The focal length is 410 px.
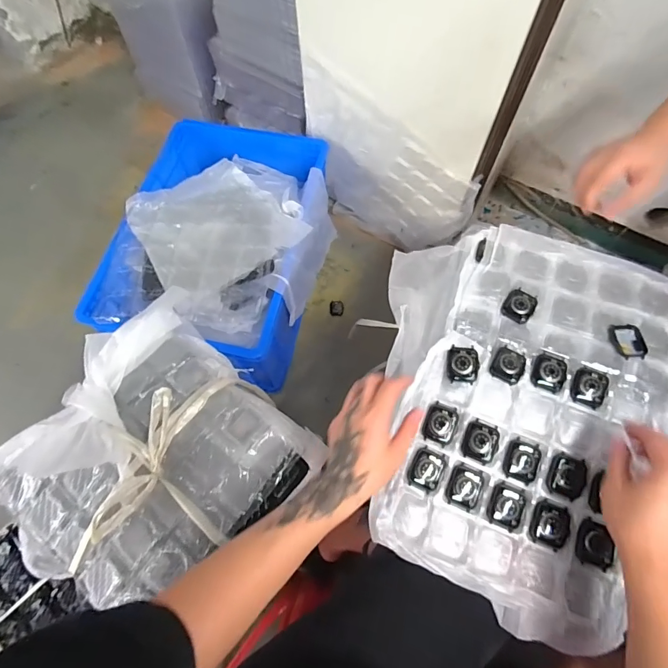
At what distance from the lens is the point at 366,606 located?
0.45 m

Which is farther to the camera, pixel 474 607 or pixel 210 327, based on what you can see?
pixel 210 327

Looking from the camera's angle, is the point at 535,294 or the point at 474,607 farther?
the point at 535,294

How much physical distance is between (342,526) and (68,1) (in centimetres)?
189.6

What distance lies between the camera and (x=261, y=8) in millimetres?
916

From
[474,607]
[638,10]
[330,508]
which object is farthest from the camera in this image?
[638,10]

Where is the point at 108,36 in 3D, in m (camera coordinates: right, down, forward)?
(-0.850, -1.120, 1.540)

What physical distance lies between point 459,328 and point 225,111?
1.13 meters

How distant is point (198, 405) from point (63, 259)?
1005 mm

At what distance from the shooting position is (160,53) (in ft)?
3.92

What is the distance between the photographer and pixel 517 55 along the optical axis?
65.0 cm

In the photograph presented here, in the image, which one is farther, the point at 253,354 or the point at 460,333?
the point at 253,354

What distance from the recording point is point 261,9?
0.92m

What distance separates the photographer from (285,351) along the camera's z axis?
1.03 meters

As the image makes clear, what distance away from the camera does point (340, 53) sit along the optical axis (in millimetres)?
797

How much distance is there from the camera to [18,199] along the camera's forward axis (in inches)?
50.72

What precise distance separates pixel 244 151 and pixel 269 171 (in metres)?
0.08

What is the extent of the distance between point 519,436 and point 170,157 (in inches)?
38.92

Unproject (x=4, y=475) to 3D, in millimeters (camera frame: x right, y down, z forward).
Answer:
(-467, 200, 578)

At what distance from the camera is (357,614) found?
437 mm

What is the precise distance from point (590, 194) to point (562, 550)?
0.42 metres

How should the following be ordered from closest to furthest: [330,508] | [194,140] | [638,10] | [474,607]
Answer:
1. [330,508]
2. [474,607]
3. [638,10]
4. [194,140]

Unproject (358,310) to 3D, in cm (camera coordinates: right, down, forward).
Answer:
(6.8, -6.5, 113.3)
